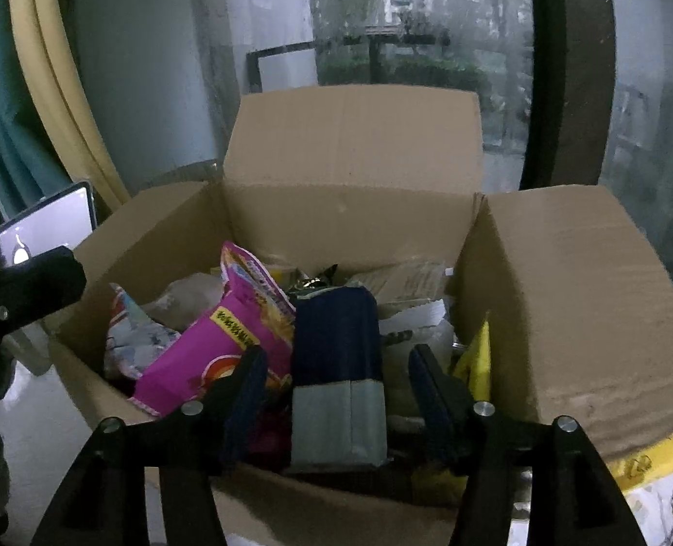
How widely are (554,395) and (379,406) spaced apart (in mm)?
81

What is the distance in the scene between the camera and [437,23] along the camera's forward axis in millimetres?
258

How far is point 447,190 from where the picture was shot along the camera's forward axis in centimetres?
23.9

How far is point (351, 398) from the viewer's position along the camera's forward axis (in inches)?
5.29

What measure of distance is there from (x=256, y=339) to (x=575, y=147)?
305 mm

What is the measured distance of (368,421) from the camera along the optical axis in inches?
4.95

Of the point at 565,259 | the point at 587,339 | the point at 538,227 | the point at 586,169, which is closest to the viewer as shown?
the point at 587,339

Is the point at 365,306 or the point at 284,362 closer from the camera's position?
the point at 284,362

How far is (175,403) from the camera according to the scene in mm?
108

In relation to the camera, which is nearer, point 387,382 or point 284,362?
point 284,362

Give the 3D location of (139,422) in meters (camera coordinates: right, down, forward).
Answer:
(-0.083, 0.063, 0.094)

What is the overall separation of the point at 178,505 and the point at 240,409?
42 millimetres

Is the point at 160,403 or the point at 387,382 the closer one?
the point at 160,403

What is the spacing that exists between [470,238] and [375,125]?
13.5cm

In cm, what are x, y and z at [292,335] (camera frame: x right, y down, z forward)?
(-2.5, 3.5, 16.4)

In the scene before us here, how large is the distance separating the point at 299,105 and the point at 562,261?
27.7cm

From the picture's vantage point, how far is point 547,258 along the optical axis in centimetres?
14.3

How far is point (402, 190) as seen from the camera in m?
0.251

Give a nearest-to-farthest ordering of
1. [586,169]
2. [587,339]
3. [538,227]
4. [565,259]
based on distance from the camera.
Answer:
[587,339] < [565,259] < [538,227] < [586,169]

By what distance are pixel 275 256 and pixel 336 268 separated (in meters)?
0.072

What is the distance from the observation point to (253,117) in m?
0.289

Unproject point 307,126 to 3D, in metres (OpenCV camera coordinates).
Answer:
(-0.029, -0.146, 0.273)

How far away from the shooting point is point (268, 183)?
28.2 cm
